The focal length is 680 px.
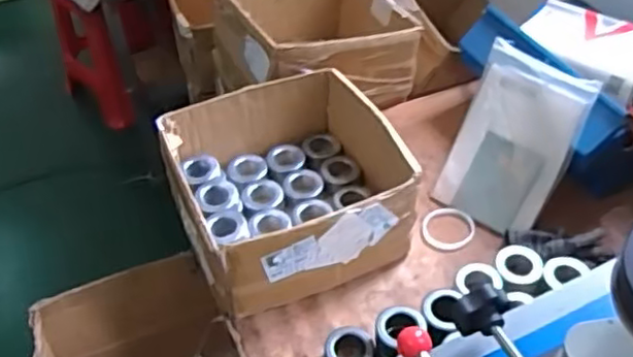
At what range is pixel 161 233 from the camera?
202.7 centimetres

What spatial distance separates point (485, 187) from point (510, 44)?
0.236 metres

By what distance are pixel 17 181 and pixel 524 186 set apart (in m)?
1.629

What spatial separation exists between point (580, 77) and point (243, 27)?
574mm

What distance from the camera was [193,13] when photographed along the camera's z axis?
1.689m

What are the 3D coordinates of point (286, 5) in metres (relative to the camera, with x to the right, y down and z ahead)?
(-0.064, -0.366, 1.435)

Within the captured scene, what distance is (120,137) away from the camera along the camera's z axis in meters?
2.207

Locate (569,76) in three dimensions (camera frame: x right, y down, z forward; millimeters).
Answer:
(389, -156, 1040)

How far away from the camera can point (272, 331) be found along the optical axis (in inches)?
38.83

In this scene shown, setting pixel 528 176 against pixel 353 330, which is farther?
pixel 528 176

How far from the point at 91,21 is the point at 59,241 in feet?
2.291

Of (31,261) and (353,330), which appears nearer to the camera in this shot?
(353,330)

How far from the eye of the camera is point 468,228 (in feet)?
3.627

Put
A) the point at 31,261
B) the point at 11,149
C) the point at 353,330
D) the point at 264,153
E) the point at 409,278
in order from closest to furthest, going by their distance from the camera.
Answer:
the point at 353,330
the point at 409,278
the point at 264,153
the point at 31,261
the point at 11,149

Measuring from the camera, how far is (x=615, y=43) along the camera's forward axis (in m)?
1.114

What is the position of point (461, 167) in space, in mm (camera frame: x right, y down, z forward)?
(245, -18, 1146)

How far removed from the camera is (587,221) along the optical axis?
3.643 ft

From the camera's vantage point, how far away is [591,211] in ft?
3.657

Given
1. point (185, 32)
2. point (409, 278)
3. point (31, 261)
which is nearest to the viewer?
point (409, 278)

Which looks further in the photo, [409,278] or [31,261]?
[31,261]

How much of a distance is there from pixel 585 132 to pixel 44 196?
1649 mm

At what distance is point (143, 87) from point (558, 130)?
124.4 cm

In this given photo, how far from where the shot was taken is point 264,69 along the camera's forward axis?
117.3 centimetres
